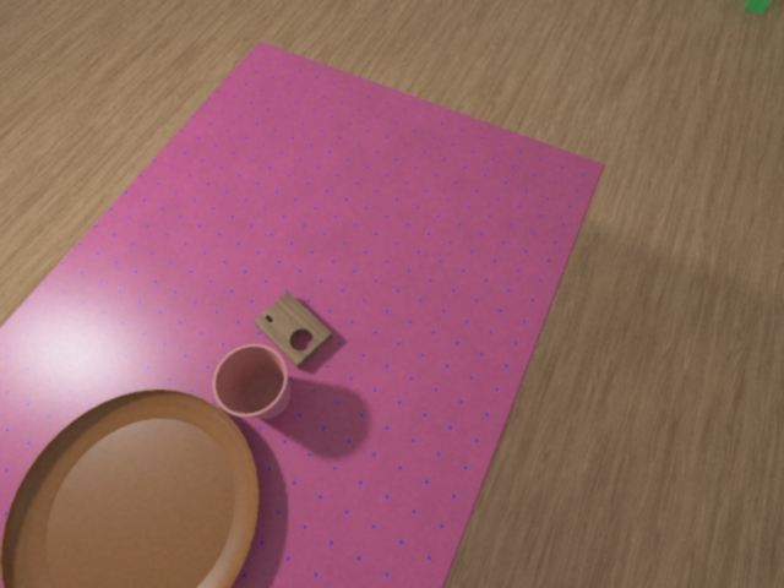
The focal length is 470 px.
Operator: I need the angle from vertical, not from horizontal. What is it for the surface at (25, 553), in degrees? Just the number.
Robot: 64
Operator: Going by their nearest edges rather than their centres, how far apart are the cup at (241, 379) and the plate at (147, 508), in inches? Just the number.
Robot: 0.5
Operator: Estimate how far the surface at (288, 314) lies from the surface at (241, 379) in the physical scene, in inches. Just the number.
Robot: 3.8
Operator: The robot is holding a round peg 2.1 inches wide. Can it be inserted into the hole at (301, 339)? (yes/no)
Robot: No.
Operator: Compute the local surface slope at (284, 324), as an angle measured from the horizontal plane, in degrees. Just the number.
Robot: 0
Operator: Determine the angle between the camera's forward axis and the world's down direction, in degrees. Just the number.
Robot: 25
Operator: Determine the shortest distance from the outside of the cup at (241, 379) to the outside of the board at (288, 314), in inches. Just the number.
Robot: 0.7
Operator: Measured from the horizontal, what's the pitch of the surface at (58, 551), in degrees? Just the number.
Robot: 0
